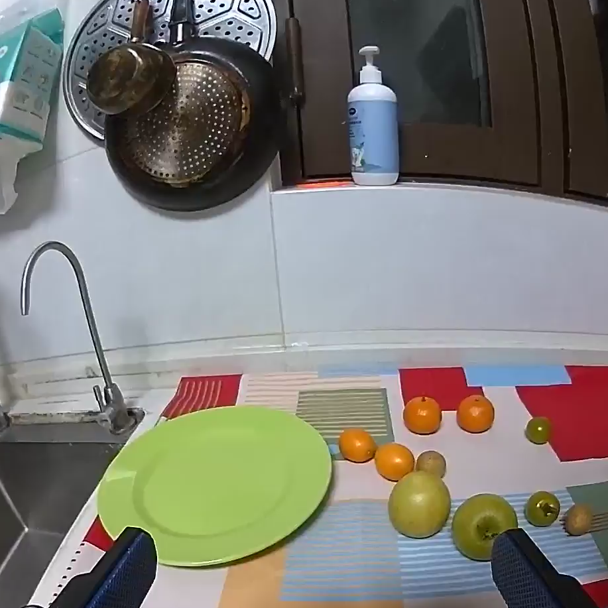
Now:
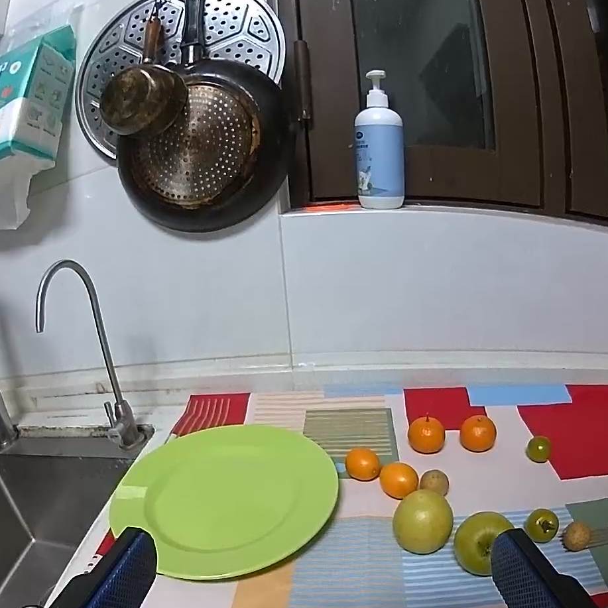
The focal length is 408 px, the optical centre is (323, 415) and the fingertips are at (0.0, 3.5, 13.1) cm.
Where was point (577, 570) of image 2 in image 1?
[579, 555]
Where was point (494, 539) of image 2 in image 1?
[494, 530]
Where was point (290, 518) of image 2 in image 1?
[282, 502]
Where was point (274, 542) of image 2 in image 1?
[266, 526]
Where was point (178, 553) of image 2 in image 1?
[167, 539]
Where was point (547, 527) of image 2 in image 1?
[548, 510]
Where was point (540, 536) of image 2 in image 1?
[540, 520]
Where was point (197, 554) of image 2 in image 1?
[187, 540]
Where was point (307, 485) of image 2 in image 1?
[299, 468]
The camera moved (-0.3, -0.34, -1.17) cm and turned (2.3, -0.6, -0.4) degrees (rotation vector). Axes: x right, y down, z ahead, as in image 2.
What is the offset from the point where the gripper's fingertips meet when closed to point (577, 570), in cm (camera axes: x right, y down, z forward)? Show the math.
In image 1: (579, 555)
Lens distortion: too large to triangulate
Estimated depth ~ 27.1 cm
Right of the camera ~ 20.9 cm
Down from the camera ~ 12.8 cm
Offset = (right, down, depth) - fingertips = (20.9, 12.8, 27.1) - (0.0, 3.5, 13.1) = (20.9, 9.3, 14.0) cm
Between the fingers? no
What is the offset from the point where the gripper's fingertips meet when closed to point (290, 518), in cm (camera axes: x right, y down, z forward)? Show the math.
In image 1: (282, 502)
Lens distortion: small
Without the rotation = (282, 502) rotated by (-2.3, 0.6, 0.4) degrees = (285, 519)
Parallax in x = 285 - 290 = -5 px, too small to triangulate
Estimated depth ~ 34.3 cm
Right of the camera ~ -2.9 cm
Down from the camera ~ 8.8 cm
Offset = (right, down, depth) - fingertips = (-2.9, 8.8, 34.3) - (0.0, 3.5, 13.1) = (-2.9, 5.3, 21.2) cm
Between the fingers? no
